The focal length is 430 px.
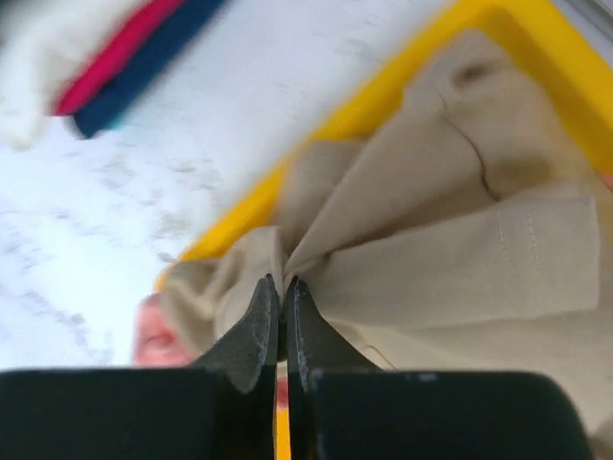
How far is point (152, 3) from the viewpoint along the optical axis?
22.7 centimetres

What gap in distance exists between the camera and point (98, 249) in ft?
1.170

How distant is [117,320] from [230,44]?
0.801 ft

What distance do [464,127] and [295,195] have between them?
0.247ft

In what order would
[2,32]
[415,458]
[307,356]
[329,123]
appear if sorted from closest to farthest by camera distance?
[415,458]
[307,356]
[329,123]
[2,32]

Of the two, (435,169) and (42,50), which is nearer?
(435,169)

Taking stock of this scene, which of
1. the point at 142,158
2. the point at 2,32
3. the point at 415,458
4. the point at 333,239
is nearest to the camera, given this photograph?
the point at 415,458

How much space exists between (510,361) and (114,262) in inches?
11.95

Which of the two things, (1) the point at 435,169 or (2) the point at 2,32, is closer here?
(1) the point at 435,169

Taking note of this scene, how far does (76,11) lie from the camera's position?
223 millimetres

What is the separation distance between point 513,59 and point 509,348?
12.2 cm

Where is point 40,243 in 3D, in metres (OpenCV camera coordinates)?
(-0.249, 0.012, 0.386)

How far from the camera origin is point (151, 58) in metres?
0.279

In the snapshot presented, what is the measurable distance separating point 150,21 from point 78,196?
0.613 ft

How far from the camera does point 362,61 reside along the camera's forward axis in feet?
0.820

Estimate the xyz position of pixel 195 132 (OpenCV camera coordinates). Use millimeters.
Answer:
(-80, -70, 302)

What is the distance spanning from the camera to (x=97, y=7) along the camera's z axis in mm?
223

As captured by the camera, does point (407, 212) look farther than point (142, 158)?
No

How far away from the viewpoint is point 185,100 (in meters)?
0.302

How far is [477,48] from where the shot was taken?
168mm

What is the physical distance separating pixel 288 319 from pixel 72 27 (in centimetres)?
22.0

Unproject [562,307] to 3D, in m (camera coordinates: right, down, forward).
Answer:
(0.087, 0.026, 0.146)

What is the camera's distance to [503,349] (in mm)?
169
